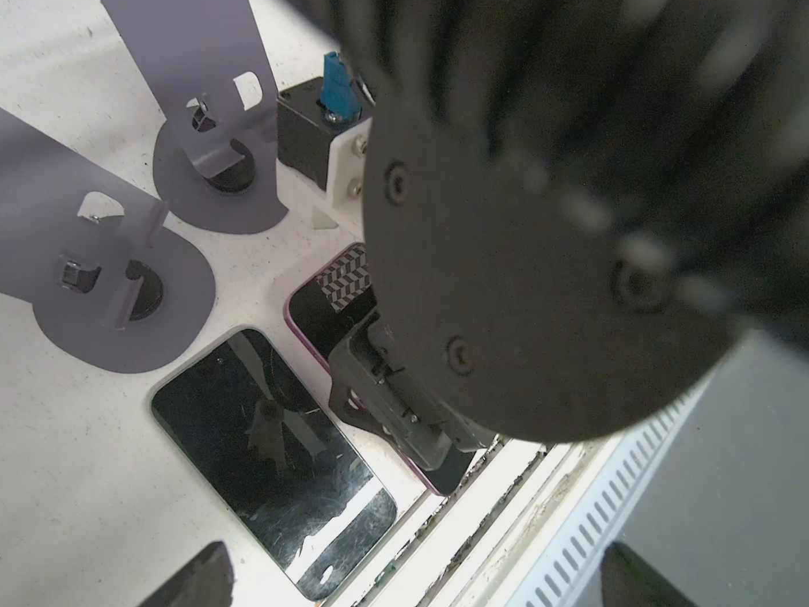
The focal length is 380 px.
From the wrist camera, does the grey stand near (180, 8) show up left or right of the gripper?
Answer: left
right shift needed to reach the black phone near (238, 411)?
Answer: no
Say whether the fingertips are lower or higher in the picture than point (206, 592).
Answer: higher
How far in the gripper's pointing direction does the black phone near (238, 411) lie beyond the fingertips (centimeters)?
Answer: 12.3 cm
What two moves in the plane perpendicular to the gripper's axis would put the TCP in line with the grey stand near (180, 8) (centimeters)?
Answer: left: 9.3 cm, then up: 12.9 cm
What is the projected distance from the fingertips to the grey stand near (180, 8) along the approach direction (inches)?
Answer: 5.6 in
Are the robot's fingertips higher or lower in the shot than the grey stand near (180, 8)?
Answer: lower
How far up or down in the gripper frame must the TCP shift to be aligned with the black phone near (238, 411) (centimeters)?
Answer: down: 5.4 cm
